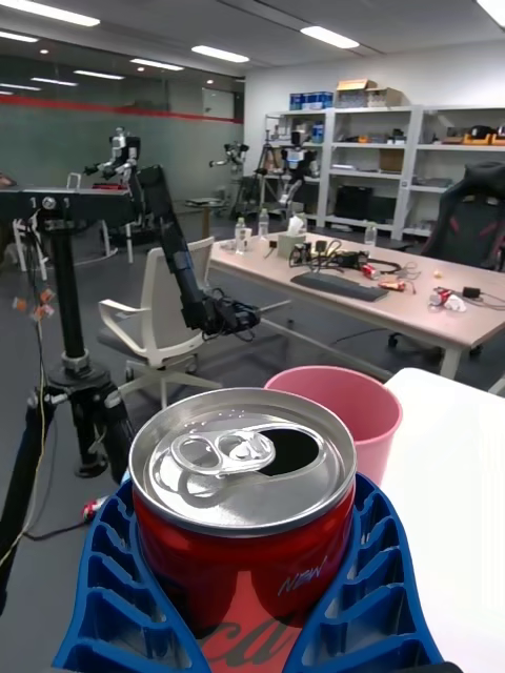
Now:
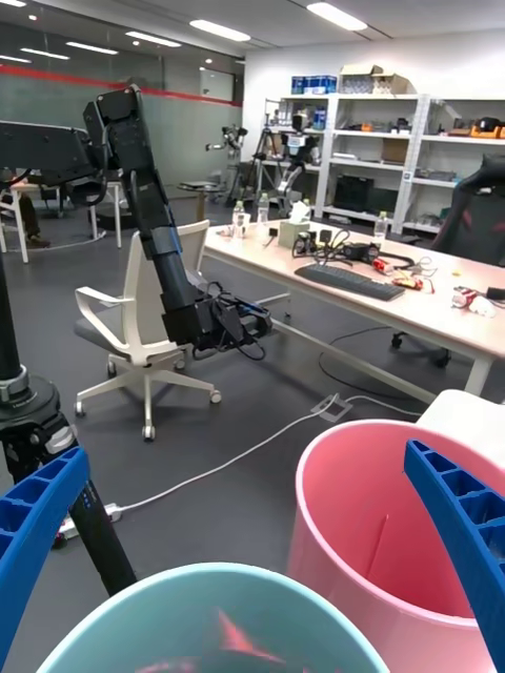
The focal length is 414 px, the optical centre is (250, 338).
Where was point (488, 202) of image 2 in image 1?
[473, 209]
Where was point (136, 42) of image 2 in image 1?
[140, 68]
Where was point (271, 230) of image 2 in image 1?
[271, 243]
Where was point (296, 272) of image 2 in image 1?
[292, 280]
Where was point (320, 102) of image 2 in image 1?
[318, 117]
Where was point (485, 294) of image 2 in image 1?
[461, 293]
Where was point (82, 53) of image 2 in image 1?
[90, 79]
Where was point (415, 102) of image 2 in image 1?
[408, 113]
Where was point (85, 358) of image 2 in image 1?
[105, 364]
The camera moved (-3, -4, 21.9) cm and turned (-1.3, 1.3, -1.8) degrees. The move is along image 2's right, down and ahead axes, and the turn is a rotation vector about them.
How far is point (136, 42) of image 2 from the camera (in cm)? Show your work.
In image 1: (140, 68)
Lens distortion: small
Without the rotation = (140, 68) rotated by (1.3, -1.3, 1.8) degrees = (137, 49)
Disparity in y = 49 − 42 = 7 px, too small to triangulate
Depth ≈ 633.3 cm
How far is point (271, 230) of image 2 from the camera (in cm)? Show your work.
In image 1: (271, 243)
Lens distortion: small
Without the rotation = (271, 243) rotated by (1.3, -1.3, 1.8) degrees = (265, 234)
Disparity in x = 265 − 271 = -6 px, too small to triangulate
Depth ≈ 248.8 cm
